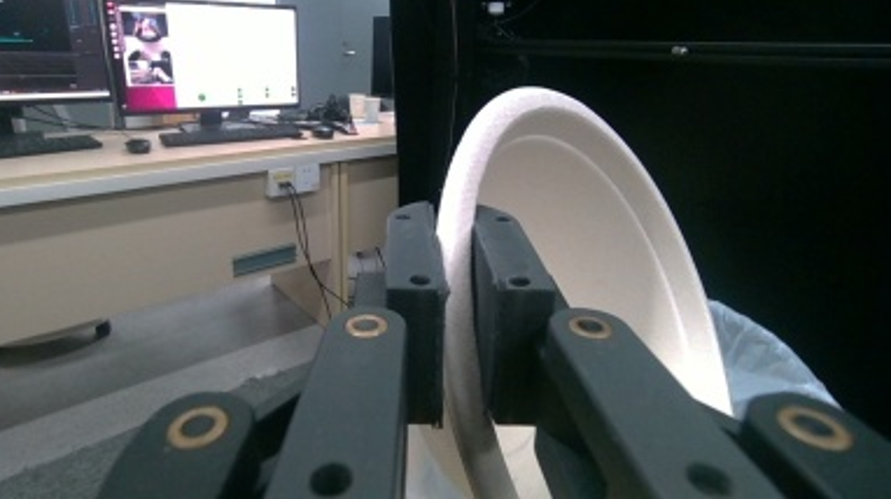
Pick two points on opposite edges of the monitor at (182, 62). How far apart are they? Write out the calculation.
True size ≈ 60.9 cm
Endpoints: (111, 58), (298, 69)
Size in the image = √((298 - 111)² + (69 - 58)²) = 187 px
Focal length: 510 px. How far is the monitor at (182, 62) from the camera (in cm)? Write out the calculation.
Depth = focal length · true size / size in the image = 510 · 60.9 / 187 = 166.1 cm
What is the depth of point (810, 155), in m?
0.917
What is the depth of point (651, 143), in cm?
114.5
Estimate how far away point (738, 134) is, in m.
1.003
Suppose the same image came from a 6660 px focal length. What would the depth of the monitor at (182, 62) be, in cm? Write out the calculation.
Depth = focal length · true size / size in the image = 6660 · 60.9 / 187 = 2169.0 cm
